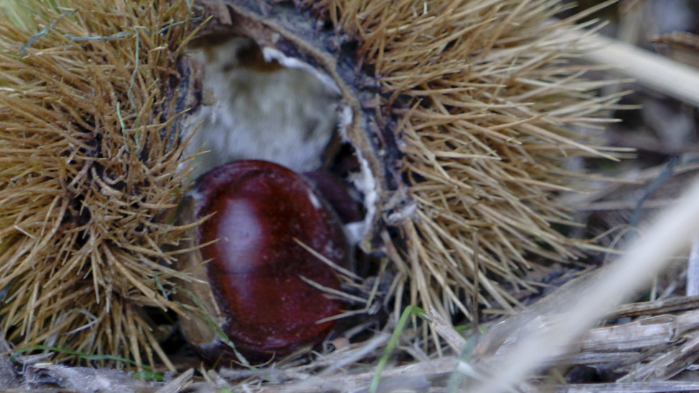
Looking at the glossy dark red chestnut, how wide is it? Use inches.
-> 1.0 in
